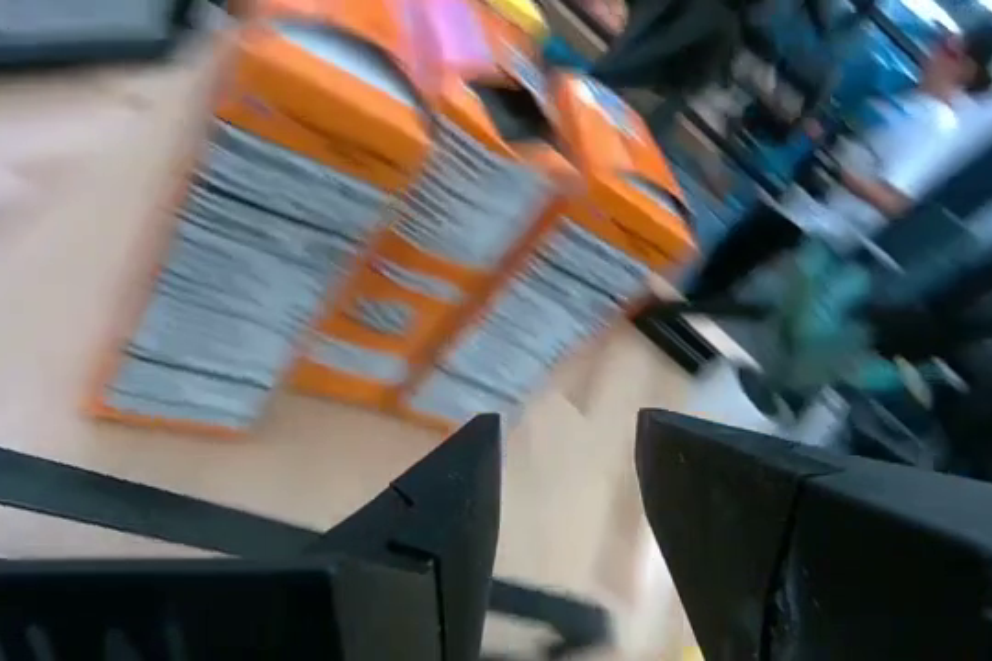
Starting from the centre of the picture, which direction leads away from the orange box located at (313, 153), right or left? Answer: right
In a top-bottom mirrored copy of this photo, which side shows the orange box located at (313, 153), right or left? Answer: left
